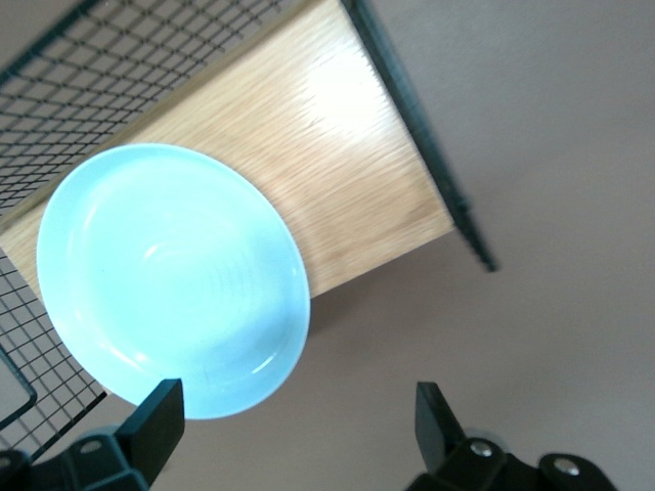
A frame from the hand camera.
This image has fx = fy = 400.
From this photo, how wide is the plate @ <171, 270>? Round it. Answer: The plate @ <171, 270> has a width of 18 centimetres.
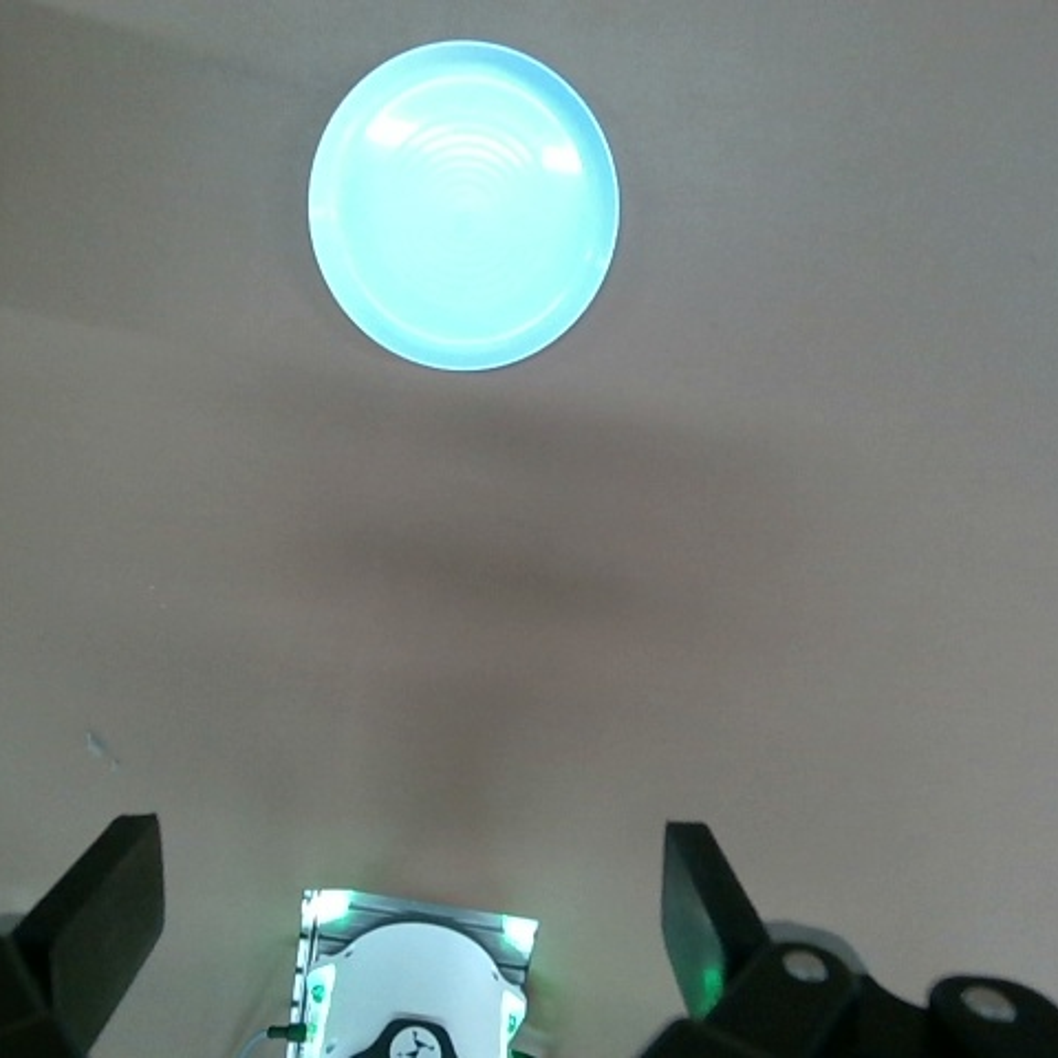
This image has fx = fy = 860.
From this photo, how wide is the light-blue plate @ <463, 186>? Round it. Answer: The light-blue plate @ <463, 186> has a width of 19 centimetres.
